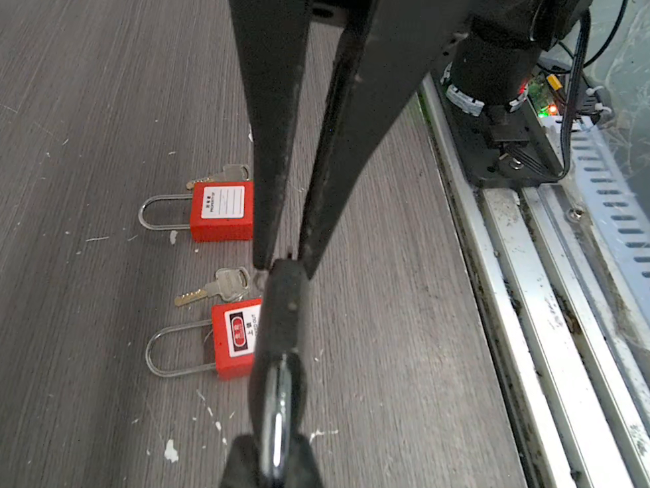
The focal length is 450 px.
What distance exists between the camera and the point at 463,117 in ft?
1.28

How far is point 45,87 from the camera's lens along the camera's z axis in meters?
0.40

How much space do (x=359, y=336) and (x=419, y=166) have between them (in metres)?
0.15

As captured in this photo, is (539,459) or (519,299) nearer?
(539,459)

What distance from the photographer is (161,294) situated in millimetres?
296

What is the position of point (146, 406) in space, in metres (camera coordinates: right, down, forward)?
(-0.106, 0.089, 0.259)

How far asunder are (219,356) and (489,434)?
157 millimetres

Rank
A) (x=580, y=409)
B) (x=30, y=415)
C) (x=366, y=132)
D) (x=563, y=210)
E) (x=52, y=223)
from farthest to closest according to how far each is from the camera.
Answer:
(x=563, y=210) → (x=52, y=223) → (x=580, y=409) → (x=30, y=415) → (x=366, y=132)

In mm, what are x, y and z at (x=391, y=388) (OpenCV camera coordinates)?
(38, 79, 281)

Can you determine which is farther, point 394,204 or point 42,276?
point 394,204

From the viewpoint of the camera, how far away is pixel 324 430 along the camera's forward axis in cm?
26.4

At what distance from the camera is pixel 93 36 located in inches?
17.66

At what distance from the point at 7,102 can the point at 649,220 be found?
551mm

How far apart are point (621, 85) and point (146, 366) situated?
0.47 meters

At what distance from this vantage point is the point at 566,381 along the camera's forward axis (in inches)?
11.47

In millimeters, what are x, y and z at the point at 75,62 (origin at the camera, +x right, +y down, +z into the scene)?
(-261, -178, 423)

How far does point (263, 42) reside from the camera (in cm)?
9.0

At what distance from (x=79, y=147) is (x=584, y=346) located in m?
0.40

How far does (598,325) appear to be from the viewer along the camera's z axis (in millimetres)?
313

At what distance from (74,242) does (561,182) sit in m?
0.38

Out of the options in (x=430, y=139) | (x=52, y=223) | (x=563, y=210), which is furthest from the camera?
(x=430, y=139)

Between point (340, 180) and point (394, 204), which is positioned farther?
point (394, 204)

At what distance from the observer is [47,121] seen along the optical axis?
376 millimetres
